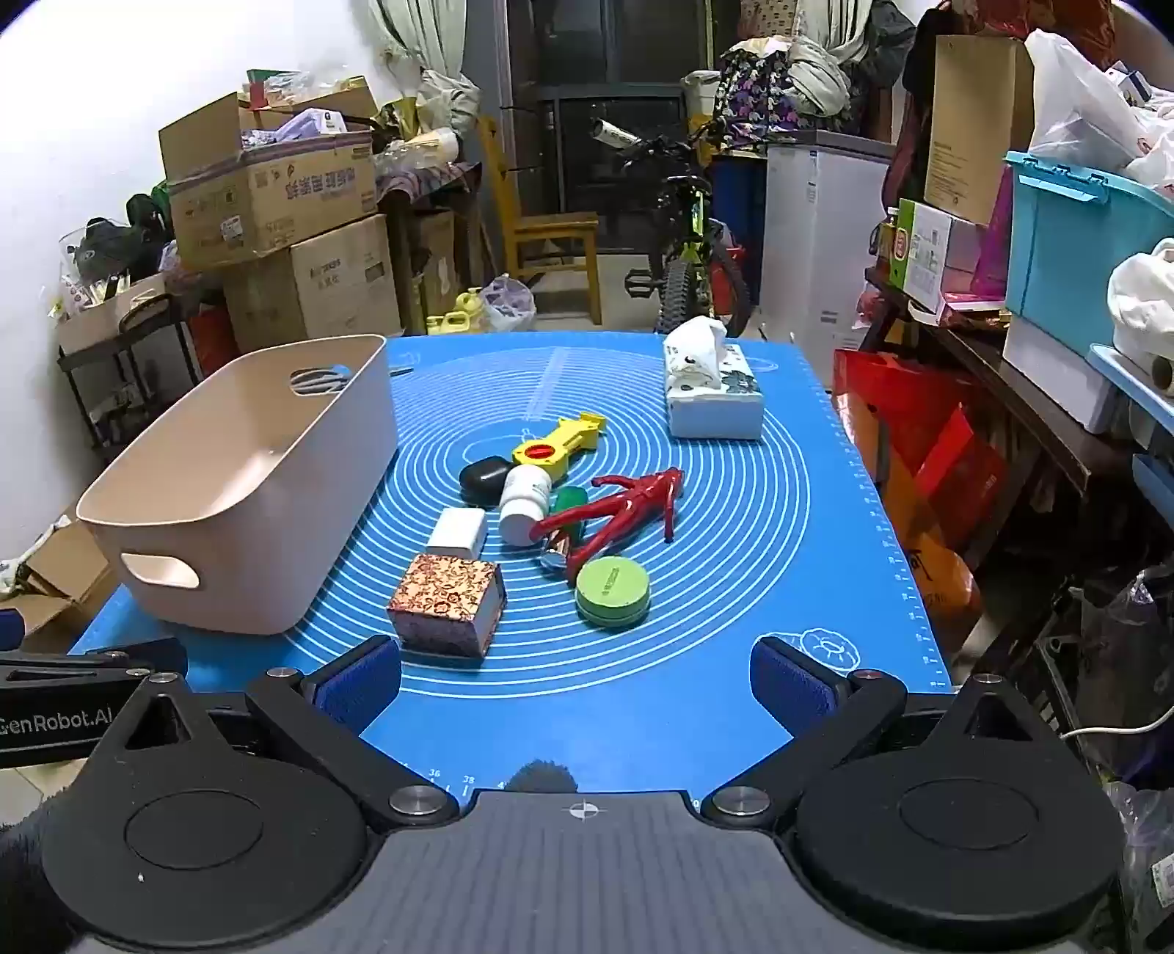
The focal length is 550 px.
**Question:** How far does the camera sit from the patterned box @ (x=448, y=606)? Use a full sentence.
**Answer:** The depth at the patterned box @ (x=448, y=606) is 31.4 cm.

**Question:** How far does the camera sit from the blue mat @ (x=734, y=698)? Use a full sentence.
**Answer:** The depth at the blue mat is 29.9 cm.

**Question:** How far does the camera sit from the empty beige bin? Use a full sentence.
**Answer:** The depth at the empty beige bin is 28.9 cm.

**Question:** How far does the camera sit from the wooden chair? Use a full sentence.
**Answer:** The depth at the wooden chair is 193.6 cm.

**Question:** How far does the camera sit from the bicycle? Use a full sentence.
**Answer:** The depth at the bicycle is 123.1 cm.

**Question:** How far does the camera sit from the white bottle? Use a full sentence.
**Answer:** The depth at the white bottle is 40.0 cm.

**Question:** Who is nearer to the camera, the tissue box @ (x=712, y=396) or the white block? Use a full sentence.
**Answer:** Of the tissue box @ (x=712, y=396) and the white block, the one in front from the camera's view is the white block.

